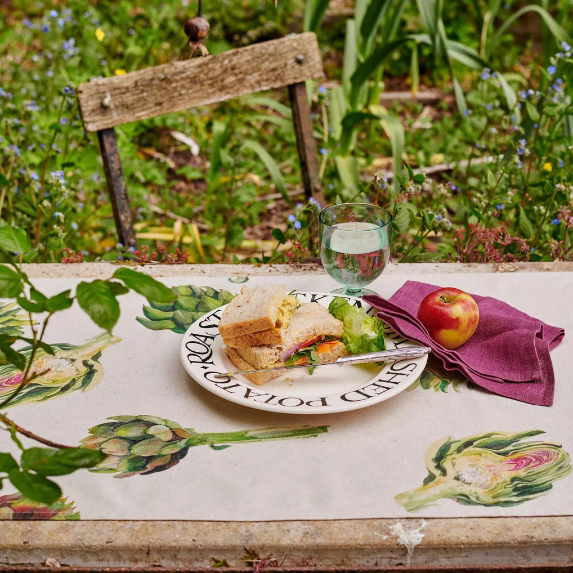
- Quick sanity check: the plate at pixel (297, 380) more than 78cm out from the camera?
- yes
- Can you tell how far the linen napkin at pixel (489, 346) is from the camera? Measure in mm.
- 1139mm
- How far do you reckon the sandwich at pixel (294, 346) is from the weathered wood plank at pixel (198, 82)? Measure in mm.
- 739mm
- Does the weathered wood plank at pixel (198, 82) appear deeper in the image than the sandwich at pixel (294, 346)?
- yes
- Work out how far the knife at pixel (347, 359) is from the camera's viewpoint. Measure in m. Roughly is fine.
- 1.07m
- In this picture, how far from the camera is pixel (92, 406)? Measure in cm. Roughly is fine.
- 107cm
